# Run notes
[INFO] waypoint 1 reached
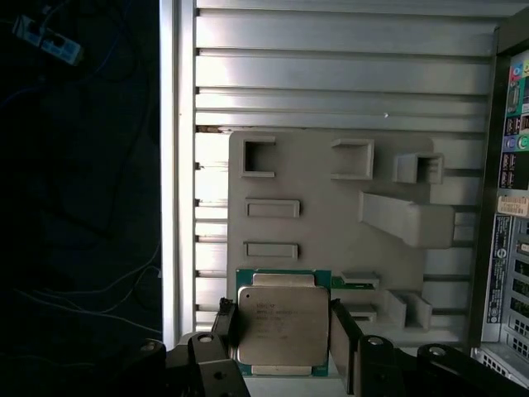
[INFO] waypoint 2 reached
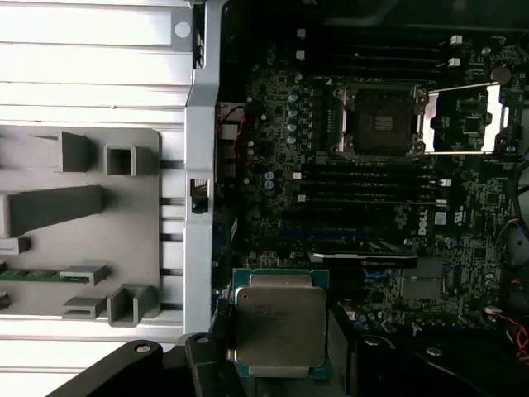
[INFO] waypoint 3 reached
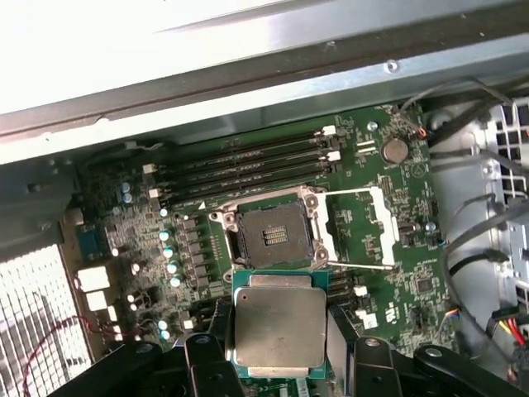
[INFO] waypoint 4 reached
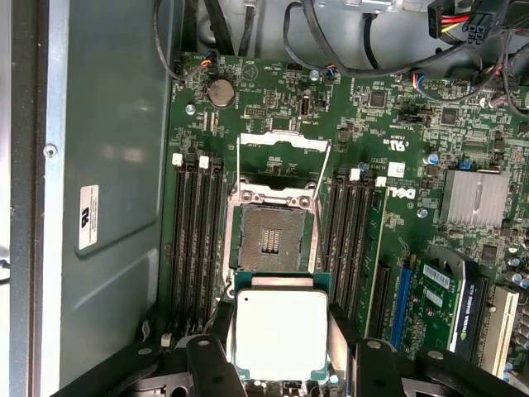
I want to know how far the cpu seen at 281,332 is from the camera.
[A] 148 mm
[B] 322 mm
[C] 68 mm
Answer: [A] 148 mm
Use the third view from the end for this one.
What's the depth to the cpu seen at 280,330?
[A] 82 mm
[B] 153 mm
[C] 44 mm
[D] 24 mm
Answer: [B] 153 mm
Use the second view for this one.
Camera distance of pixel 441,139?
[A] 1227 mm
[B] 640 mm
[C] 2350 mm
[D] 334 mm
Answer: [D] 334 mm
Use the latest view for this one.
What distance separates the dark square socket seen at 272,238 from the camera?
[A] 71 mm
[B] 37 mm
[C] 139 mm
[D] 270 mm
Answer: [D] 270 mm
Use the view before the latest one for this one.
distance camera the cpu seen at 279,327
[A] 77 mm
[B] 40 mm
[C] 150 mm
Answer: [C] 150 mm
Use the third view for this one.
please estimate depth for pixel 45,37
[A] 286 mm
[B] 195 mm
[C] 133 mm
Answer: [A] 286 mm
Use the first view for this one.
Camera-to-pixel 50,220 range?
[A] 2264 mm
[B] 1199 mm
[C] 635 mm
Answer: [B] 1199 mm
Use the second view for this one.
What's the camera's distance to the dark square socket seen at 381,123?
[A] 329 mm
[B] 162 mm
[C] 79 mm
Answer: [A] 329 mm
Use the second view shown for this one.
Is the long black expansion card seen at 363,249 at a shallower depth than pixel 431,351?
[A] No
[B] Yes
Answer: [A] No
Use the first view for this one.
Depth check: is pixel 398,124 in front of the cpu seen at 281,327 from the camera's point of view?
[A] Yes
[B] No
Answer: [B] No
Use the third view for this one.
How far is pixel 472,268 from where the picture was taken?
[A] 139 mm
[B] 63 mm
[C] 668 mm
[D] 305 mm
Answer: [D] 305 mm
